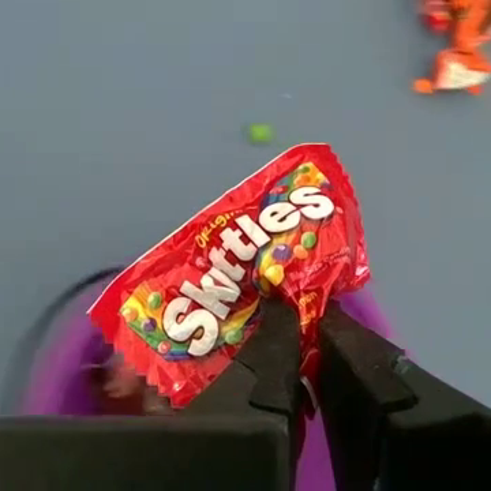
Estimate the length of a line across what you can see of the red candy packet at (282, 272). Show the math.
True size ≈ 6.7 cm
Opposite edges: (146, 378), (359, 214)
Apparent size = √((359 - 146)² + (378 - 214)²) = 269 px
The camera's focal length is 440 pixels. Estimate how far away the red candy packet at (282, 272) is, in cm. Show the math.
Distance from the camera = focal length × true size / apparent size = 440 × 6.7 / 269 = 11.0 cm
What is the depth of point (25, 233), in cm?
26.4
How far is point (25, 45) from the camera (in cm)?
26.8
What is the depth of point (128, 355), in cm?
11.0
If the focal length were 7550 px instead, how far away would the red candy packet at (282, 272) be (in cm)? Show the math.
Distance from the camera = focal length × true size / apparent size = 7550 × 6.7 / 269 = 188.0 cm
